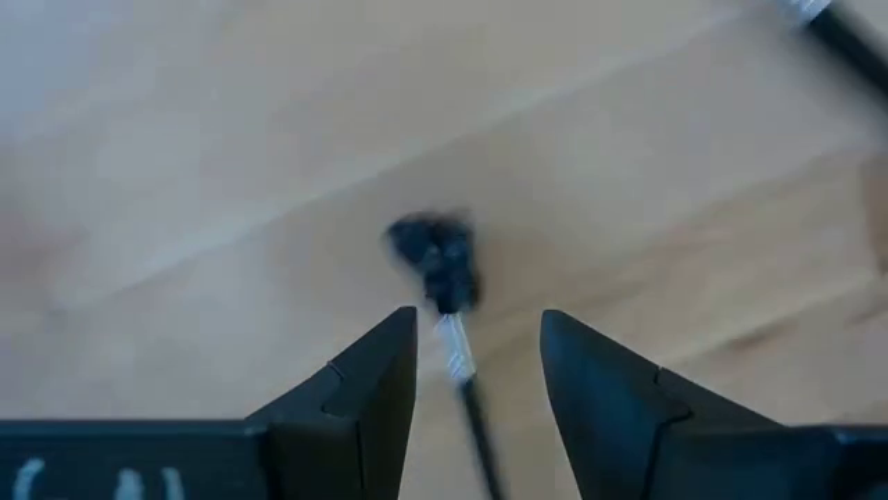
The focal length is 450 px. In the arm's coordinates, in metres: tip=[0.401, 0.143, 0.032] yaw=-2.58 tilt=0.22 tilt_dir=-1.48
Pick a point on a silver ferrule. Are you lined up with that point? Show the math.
Silver ferrule: pixel (461, 363)
Where the gripper would land: (478, 313)
Gap right in the image ≈ -0.004 m
Gap up in the image ≈ -0.015 m
Image right, in the arm's axes = (cos(yaw), sin(yaw)) = (cos(-2.58), sin(-2.58)) = (-0.846, -0.533)
Image up, in the arm's axes = (-sin(yaw), cos(yaw)) = (0.533, -0.846)
Move = gap right * image right + gap up * image up = -0.004 * (-0.846, -0.533) + (-0.015) * (0.533, -0.846) = (-0.005, 0.015) m
Target = tip + move = (0.401, 0.143) + (-0.005, 0.015) = (0.396, 0.158) m
Distance to move = sqrt((-0.005)^2 + 0.015^2) = 0.016 m
Lined up (within 0.02 m)? 0.016 < 0.02, so yes
